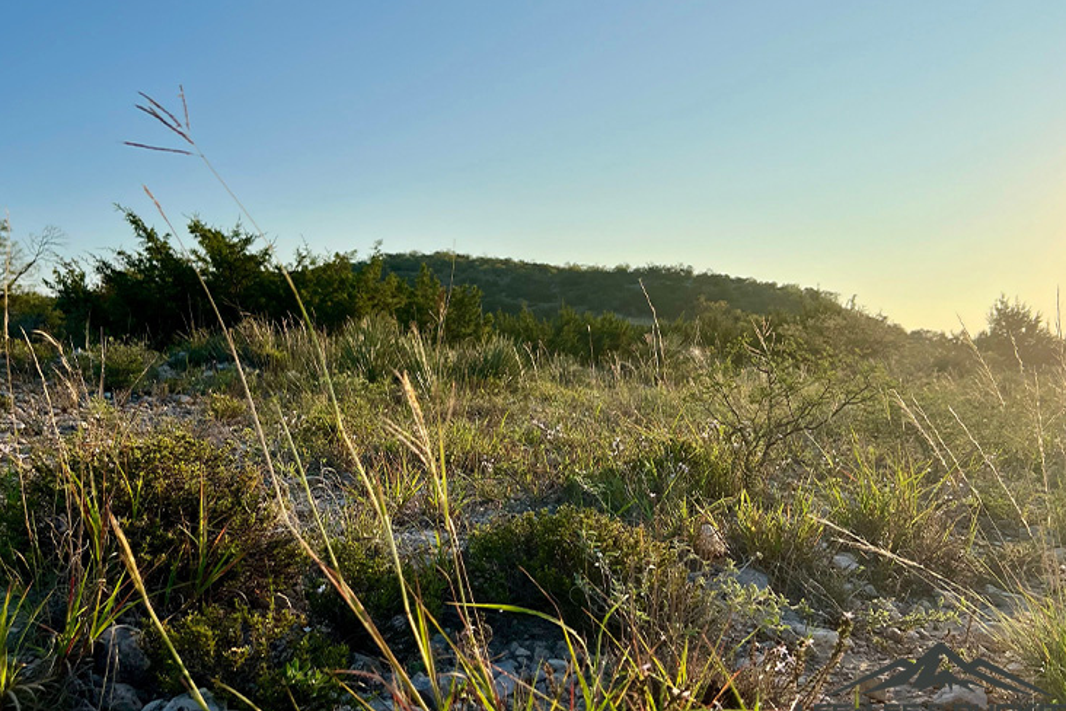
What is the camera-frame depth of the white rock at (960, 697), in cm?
232.4
